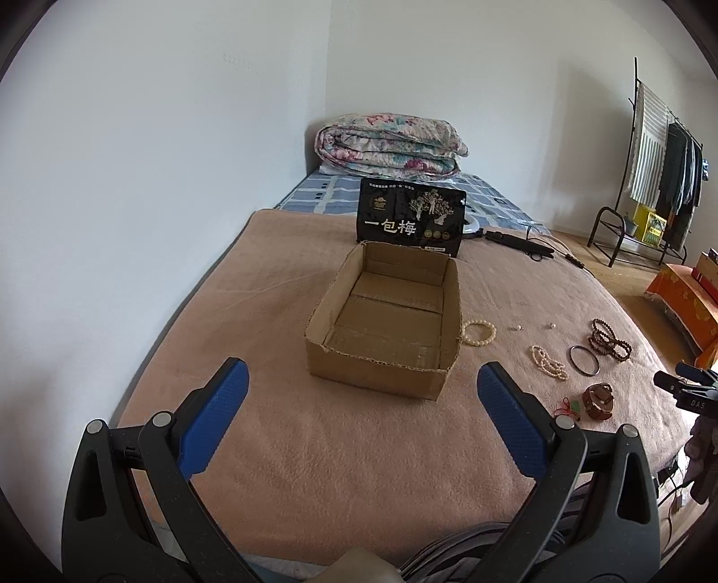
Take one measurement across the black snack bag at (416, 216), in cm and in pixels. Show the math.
Physical size ≈ 23.4 cm
Opposite edges: (358, 207), (463, 224)
Size in pixels = √((463 − 358)² + (224 − 207)²) = 106 px
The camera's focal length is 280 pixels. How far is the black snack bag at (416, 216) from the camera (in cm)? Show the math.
Distance from the camera = focal length × physical size ÷ size in pixels = 280 × 23.4 ÷ 106 = 61.8 cm
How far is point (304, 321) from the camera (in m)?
0.401
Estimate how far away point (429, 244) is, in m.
0.592
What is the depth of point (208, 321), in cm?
38.2
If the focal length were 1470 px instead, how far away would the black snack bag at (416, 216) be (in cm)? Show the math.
Distance from the camera = focal length × physical size ÷ size in pixels = 1470 × 23.4 ÷ 106 = 324.5 cm
